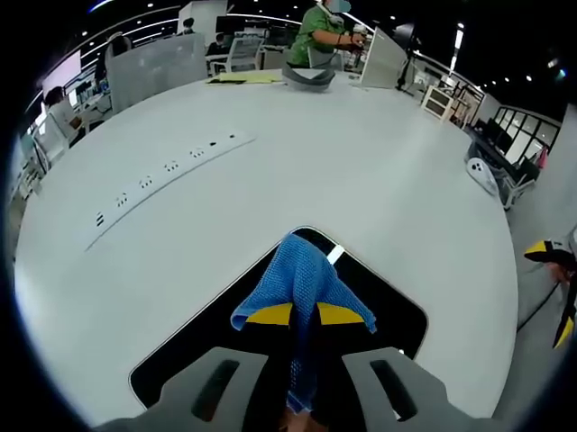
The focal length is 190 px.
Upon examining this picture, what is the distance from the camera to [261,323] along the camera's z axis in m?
0.09

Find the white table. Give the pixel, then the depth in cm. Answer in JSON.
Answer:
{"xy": [361, 180], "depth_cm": 24.3}

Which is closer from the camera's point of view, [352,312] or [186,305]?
[352,312]

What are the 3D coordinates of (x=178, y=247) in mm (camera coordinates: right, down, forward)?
(-111, 24, 149)

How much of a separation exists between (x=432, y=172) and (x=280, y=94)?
1.383ft

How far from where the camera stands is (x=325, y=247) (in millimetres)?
167

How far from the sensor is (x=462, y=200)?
0.912 ft

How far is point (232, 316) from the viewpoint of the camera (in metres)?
0.11

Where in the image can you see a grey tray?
(308, 77)

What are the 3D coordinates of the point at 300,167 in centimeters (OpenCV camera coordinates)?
(0.3, -6.8, 23.8)

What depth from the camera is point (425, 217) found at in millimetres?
222

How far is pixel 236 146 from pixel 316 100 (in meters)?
0.32

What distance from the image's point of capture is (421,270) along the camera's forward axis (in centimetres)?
17.1

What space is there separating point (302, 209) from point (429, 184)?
25.0 centimetres

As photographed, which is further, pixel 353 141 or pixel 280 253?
pixel 353 141

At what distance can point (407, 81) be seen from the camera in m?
1.25

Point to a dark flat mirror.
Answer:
[383, 310]

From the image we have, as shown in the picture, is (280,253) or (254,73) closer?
(280,253)

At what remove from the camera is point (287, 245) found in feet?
0.45

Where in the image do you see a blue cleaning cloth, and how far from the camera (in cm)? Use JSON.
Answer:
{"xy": [302, 279], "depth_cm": 11.6}

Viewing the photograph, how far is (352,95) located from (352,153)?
0.46 m
